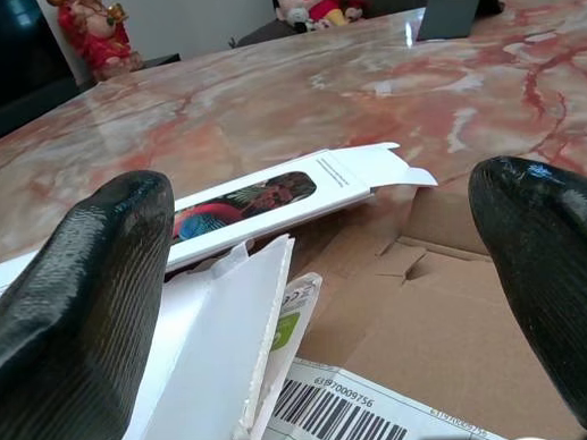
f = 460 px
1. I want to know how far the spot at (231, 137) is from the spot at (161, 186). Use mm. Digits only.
357
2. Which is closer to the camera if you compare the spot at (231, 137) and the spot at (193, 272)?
spot at (193, 272)
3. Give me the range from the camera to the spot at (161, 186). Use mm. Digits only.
90
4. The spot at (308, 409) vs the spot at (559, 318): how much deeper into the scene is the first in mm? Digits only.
80
